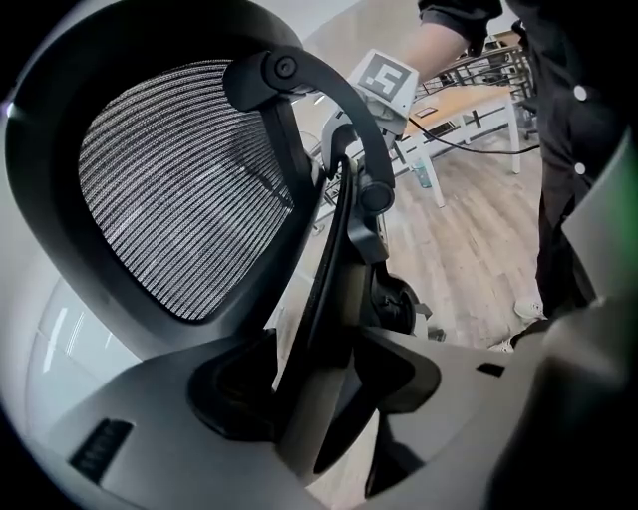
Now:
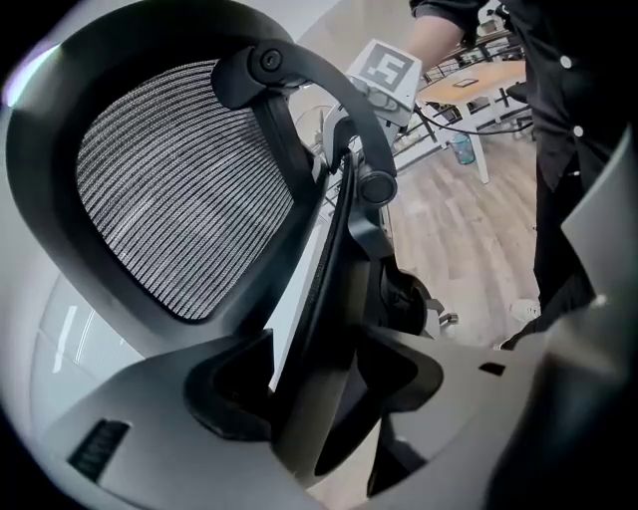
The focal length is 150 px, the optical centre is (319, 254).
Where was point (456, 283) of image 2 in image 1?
hidden
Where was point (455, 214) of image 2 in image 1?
[407, 237]
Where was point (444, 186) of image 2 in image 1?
[404, 209]
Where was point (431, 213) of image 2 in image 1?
[387, 235]
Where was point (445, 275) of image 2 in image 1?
hidden
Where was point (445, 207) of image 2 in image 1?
[399, 230]
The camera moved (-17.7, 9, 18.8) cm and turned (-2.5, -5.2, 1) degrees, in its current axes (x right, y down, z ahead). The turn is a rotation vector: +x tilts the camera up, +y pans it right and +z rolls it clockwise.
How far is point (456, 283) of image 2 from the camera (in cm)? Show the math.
In image 1: hidden, so can't triangulate
Depth ≈ 66.9 cm
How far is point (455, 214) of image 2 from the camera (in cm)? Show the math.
In image 1: (407, 237)
Lens distortion: too large to triangulate
Depth ≈ 85.8 cm
